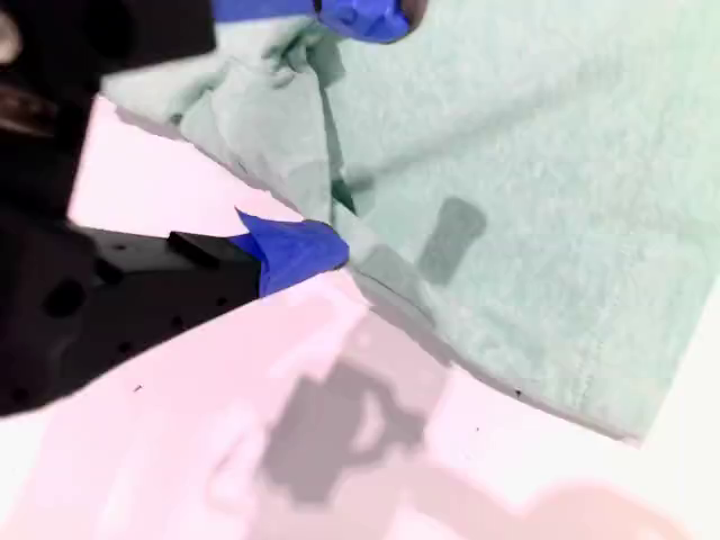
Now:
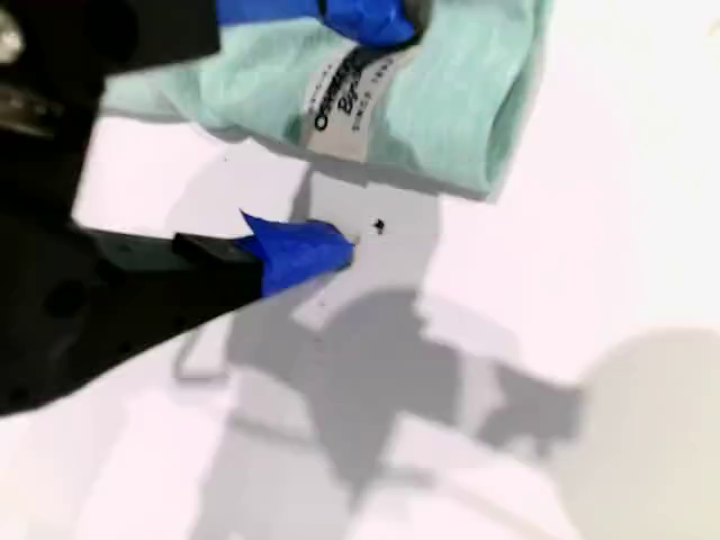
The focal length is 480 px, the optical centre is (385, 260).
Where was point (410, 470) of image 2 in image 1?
out of view
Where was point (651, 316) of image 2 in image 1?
out of view
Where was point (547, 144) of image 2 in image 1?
out of view
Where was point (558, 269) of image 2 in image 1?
out of view
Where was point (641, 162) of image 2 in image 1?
out of view
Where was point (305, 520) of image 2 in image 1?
out of view
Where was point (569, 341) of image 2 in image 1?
out of view
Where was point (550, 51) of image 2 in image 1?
out of view
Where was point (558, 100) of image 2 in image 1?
out of view
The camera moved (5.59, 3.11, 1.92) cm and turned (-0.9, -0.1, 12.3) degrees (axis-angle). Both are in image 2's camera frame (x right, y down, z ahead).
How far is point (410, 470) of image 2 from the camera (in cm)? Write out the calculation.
In image 1: out of view, so can't triangulate
Depth ≈ 9.4 cm
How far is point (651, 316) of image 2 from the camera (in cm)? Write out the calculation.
In image 1: out of view, so can't triangulate
Depth ≈ 7.6 cm
